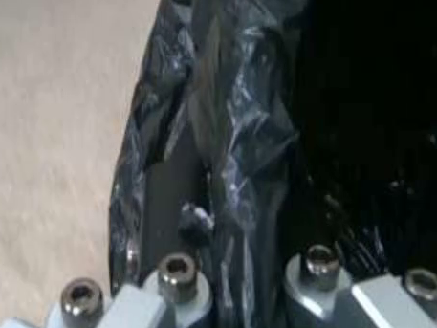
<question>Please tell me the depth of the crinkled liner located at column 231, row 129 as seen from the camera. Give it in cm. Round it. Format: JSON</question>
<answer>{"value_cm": 11}</answer>
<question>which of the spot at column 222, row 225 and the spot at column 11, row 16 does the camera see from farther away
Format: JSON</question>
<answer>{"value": "spot at column 11, row 16"}</answer>
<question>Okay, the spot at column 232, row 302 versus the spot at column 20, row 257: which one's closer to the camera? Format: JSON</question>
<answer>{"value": "spot at column 232, row 302"}</answer>
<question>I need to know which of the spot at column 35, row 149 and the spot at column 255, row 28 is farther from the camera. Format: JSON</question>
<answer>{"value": "spot at column 35, row 149"}</answer>
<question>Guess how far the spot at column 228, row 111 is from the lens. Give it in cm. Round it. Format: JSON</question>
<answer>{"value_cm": 11}</answer>
